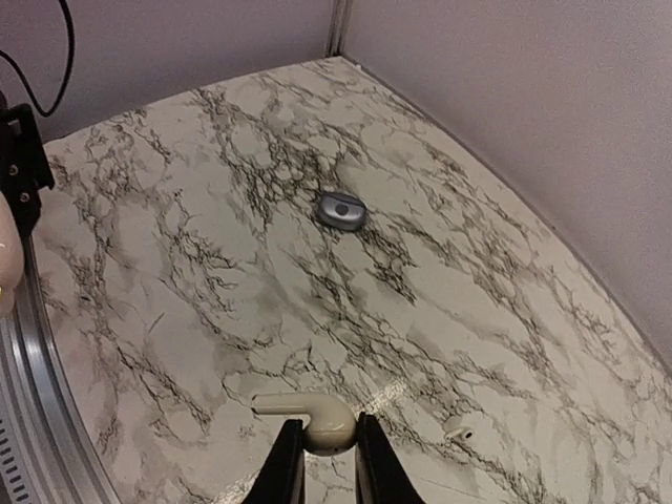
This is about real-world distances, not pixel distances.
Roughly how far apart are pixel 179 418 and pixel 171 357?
0.064 meters

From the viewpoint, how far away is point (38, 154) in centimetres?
17.4

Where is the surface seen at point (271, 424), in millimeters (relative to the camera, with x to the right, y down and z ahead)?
(-53, 167, 315)

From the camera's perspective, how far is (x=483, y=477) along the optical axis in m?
0.306

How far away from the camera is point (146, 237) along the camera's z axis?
16.18 inches

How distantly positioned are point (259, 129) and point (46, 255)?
37.5 cm

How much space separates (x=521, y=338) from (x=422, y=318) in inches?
5.61

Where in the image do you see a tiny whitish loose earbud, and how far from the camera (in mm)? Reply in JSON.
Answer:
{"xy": [458, 432], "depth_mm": 332}

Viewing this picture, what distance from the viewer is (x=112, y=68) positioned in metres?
0.525

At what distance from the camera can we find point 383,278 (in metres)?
0.432

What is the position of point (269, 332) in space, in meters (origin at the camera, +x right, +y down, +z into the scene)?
(-0.061, 0.087, 0.371)

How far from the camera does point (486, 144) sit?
61.2 centimetres

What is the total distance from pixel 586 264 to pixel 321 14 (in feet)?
2.509

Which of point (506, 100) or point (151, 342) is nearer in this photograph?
point (151, 342)

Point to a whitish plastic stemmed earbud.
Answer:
(314, 416)

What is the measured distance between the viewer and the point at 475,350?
15.53 inches

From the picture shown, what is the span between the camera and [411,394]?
1.162 ft

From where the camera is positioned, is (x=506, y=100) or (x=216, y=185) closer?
(x=216, y=185)

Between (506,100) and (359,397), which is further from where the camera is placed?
(506,100)
